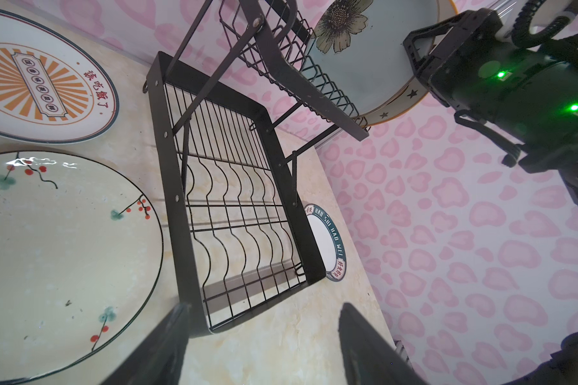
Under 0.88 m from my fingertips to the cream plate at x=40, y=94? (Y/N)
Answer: Y
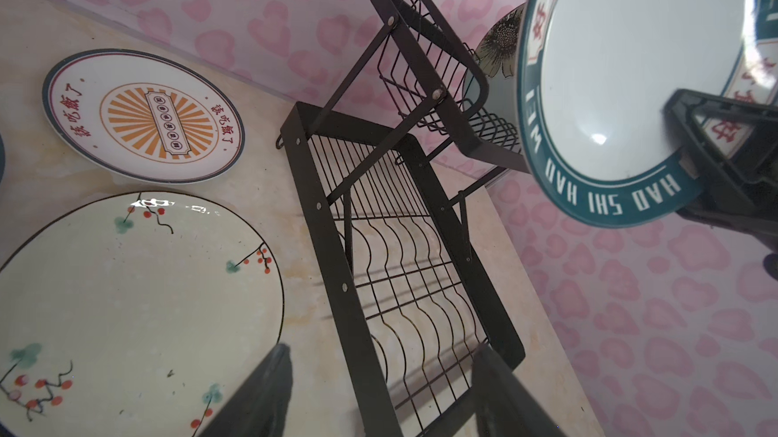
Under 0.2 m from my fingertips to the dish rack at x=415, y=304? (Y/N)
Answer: N
